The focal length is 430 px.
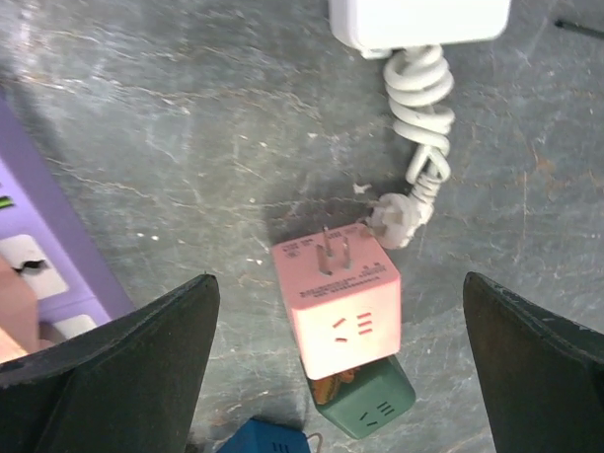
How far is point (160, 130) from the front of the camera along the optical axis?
20.9 centimetres

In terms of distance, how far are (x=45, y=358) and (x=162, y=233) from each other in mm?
158

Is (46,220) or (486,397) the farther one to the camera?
(46,220)

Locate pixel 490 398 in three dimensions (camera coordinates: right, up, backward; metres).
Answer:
(0.054, -0.049, -0.117)

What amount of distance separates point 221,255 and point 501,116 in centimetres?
18.9

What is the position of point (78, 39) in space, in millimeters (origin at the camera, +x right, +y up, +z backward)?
(-90, 76, -182)

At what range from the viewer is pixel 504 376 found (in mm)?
105

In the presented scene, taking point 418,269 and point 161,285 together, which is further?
point 418,269

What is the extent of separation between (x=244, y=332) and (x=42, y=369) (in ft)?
0.725

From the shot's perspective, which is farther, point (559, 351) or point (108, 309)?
point (108, 309)

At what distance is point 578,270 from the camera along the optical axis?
35.7cm

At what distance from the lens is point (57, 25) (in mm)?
178

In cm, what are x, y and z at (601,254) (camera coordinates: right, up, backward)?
(26.7, -2.5, -35.2)

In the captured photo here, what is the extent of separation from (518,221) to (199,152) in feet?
0.755

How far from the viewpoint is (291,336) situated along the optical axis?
0.305 meters

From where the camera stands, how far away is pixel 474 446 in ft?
1.592

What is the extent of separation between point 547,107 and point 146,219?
24.8cm

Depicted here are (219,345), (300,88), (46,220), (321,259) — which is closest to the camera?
(46,220)

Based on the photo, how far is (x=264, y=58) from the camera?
0.664ft

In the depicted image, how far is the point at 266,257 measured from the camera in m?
0.263

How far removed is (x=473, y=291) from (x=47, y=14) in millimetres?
190

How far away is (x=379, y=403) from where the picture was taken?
10.93 inches

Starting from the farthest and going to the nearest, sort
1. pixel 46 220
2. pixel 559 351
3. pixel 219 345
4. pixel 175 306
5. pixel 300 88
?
pixel 219 345
pixel 300 88
pixel 46 220
pixel 175 306
pixel 559 351
